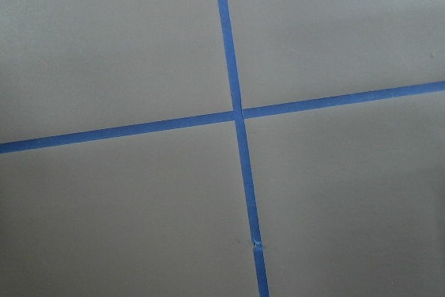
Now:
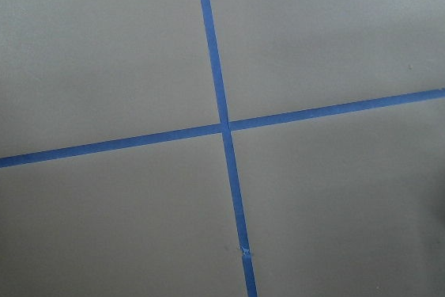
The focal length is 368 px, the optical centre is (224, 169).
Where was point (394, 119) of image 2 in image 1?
[414, 110]
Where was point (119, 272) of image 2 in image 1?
[126, 264]
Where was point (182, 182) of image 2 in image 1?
[192, 171]
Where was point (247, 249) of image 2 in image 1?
[259, 242]
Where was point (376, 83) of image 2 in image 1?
[396, 71]
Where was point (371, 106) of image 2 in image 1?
[391, 95]
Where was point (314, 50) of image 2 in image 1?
[332, 35]
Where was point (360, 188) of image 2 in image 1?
[376, 180]
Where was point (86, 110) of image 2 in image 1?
[93, 94]
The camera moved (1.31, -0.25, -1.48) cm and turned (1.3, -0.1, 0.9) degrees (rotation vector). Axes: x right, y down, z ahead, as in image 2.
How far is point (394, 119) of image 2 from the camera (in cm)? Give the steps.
In image 1: (414, 110)
Lens distortion: small
Corrected for the turn = (414, 110) rotated by (-1.3, 0.1, -0.9) degrees = (413, 116)
Parallax in x = 413 - 394 = 19 px
Pixels from centre = 413 - 224 = 189 px
Depth = (focal length * move right - pixels from centre * move ahead) / parallax = (368 * 1.31 - 189 * (-1.48)) / 19 = (482.08 - (-279.72)) / 19 = 761.8 / 19 = 40.1 cm
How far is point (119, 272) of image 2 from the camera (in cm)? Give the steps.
In image 1: (126, 264)
Lens distortion: small
Corrected for the turn = (126, 264) rotated by (-1.3, 0.1, -0.9) degrees = (128, 274)
Parallax in x = 128 - 119 = 9 px, too small to triangulate
Depth ~ 38.8 cm
